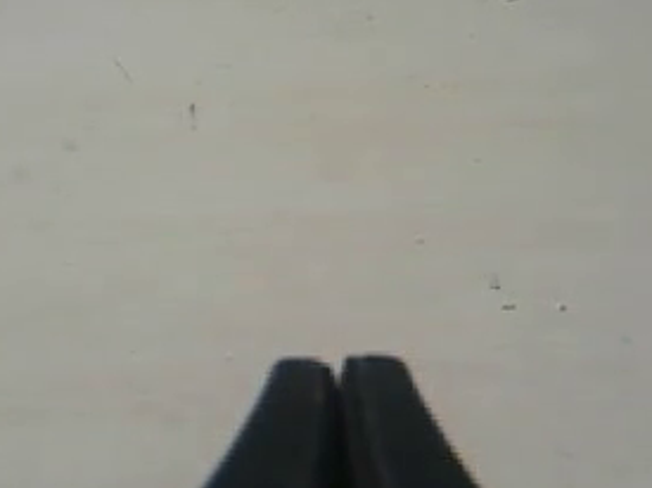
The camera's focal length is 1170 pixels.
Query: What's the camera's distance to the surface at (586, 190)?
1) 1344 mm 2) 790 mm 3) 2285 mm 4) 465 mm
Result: 4) 465 mm
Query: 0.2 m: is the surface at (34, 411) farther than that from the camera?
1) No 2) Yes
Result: 2) Yes
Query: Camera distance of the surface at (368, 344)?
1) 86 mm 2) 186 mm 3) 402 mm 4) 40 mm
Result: 3) 402 mm
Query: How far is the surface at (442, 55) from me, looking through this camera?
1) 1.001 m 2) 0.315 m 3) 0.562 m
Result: 3) 0.562 m
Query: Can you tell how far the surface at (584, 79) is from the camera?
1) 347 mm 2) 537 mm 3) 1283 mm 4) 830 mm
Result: 2) 537 mm
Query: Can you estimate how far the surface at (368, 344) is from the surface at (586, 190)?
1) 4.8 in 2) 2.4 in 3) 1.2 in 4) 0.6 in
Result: 1) 4.8 in
